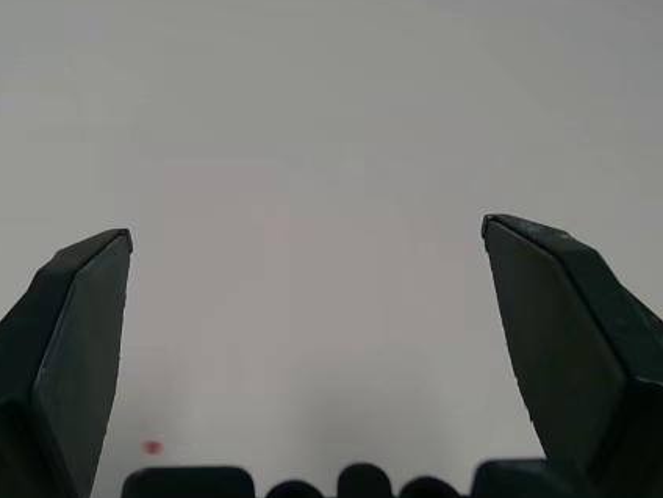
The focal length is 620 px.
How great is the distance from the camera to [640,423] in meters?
0.082

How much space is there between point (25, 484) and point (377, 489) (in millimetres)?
47

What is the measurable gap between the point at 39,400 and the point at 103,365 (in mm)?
28

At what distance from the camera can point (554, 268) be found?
100 mm

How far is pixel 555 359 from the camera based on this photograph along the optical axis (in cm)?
9.8

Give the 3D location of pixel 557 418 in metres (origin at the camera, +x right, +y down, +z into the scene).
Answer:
(0.033, 0.025, 0.097)

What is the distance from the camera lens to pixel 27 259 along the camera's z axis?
0.213 metres

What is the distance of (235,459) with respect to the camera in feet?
0.598

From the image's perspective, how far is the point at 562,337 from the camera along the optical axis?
0.096 m

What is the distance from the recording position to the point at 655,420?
0.080 m

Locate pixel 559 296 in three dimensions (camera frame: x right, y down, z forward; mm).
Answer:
(34, 7, 98)

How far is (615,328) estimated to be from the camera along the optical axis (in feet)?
0.284

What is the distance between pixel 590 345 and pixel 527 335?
21mm

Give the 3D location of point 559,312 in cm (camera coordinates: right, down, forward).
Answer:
(3.4, 0.9, 9.8)

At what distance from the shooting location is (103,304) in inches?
4.19

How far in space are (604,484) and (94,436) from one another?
7.4cm

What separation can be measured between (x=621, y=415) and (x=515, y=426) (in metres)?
0.138
